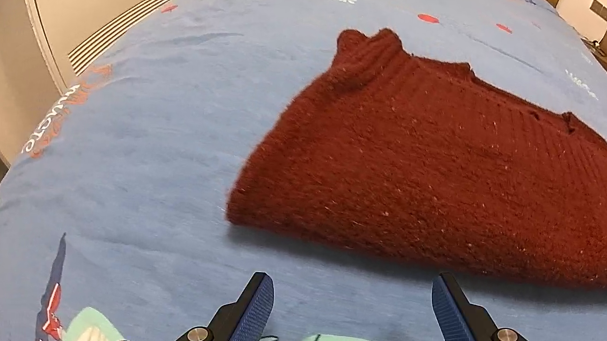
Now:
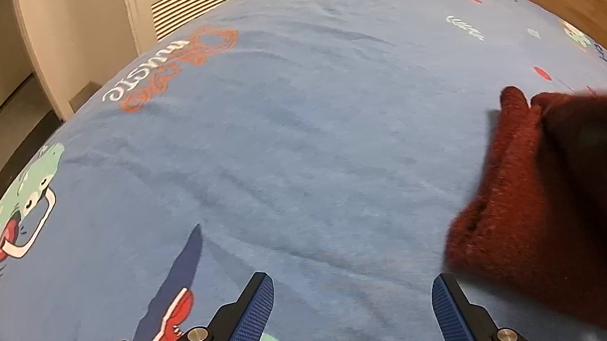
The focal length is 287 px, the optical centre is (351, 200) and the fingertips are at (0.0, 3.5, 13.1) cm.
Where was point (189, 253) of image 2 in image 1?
[59, 256]
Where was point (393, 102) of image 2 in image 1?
[220, 88]
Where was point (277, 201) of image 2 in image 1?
[107, 201]
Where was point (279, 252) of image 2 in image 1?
[104, 242]
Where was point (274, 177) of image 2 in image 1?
[107, 181]
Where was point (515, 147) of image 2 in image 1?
[328, 93]
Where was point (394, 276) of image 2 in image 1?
[177, 247]
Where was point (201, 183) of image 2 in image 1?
[67, 199]
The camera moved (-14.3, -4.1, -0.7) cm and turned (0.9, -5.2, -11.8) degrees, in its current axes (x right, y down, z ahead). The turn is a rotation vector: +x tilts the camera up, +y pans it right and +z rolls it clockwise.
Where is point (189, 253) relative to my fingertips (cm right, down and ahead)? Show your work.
Same point in image 1: (59, 256)
Lens distortion: too large to triangulate
Depth ≈ 18.6 cm
Right of the camera ≈ -12.0 cm
Down from the camera ≈ 4.0 cm
Offset = (right, down, depth) − fingertips = (-12.0, 4.0, 18.6) − (0.0, 3.5, 13.1) = (-12.0, 0.5, 5.5) cm
Between the fingers? no
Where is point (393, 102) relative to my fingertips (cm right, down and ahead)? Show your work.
Same point in image 1: (220, 88)
Lens distortion: too large to triangulate
Depth ≈ 30.9 cm
Right of the camera ≈ 4.8 cm
Down from the camera ≈ -11.0 cm
Offset = (right, down, depth) − fingertips = (4.8, -11.0, 30.9) − (0.0, 3.5, 13.1) = (4.8, -14.5, 17.8) cm
Between the fingers? no
